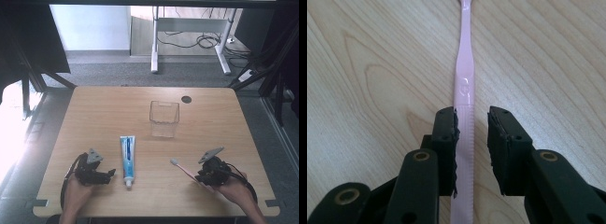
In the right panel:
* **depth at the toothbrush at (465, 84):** 129 mm
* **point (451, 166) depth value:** 75 mm
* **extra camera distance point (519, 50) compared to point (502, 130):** 53 mm
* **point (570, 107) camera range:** 127 mm
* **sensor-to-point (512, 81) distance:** 131 mm
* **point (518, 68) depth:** 132 mm
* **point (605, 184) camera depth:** 120 mm
